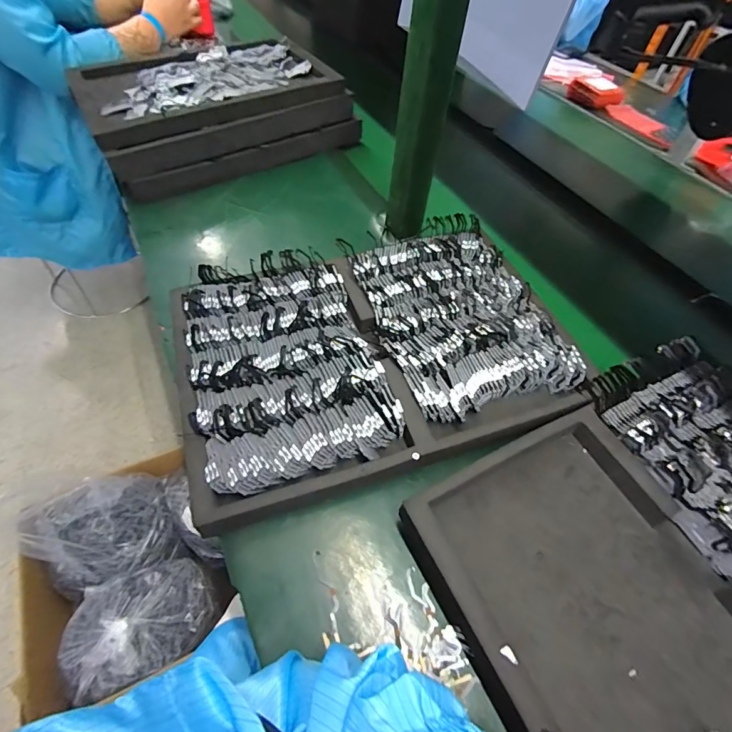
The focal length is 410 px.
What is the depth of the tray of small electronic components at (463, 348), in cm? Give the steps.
Edge pixels: (428, 221), (523, 432)
True span ≈ 27.7 cm
Span in the image = √((523 - 428)² + (432 - 221)²) = 231 px
Depth = focal length × true span / span in the image = 410 × 27.7 / 231 = 49.2 cm
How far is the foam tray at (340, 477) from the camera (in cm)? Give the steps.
Edge pixels: (179, 288), (227, 532)
True span ≈ 27.7 cm
Span in the image = √((227 - 179)² + (532 - 288)²) = 249 px
Depth = focal length × true span / span in the image = 410 × 27.7 / 249 = 45.6 cm
